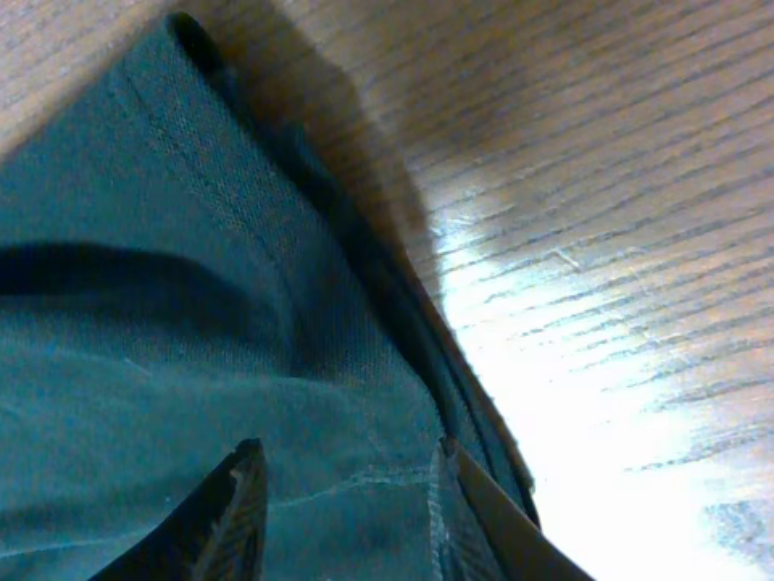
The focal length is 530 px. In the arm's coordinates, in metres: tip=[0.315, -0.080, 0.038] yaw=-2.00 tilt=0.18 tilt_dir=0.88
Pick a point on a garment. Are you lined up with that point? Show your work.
Garment: pixel (137, 317)
Spot straight below the gripper: (379, 366)
Offset right in the image ≈ -0.065 m
Offset up in the image ≈ 0.009 m
Image right, in the arm's axes = (cos(yaw), sin(yaw)) = (cos(-2.00), sin(-2.00)) = (-0.416, -0.909)
Image up, in the arm's axes = (-sin(yaw), cos(yaw)) = (0.909, -0.416)
Move = offset right · image right + offset up · image up = -0.065 · (-0.416, -0.909) + 0.009 · (0.909, -0.416) = (0.035, 0.055) m
Goal = tip + move = (0.315, -0.080) + (0.035, 0.055) = (0.350, -0.025) m
Length of the move = √(0.035² + 0.055²) = 0.065 m
Lined up (within 0.02 m)? 0.065 ≥ 0.02, so no
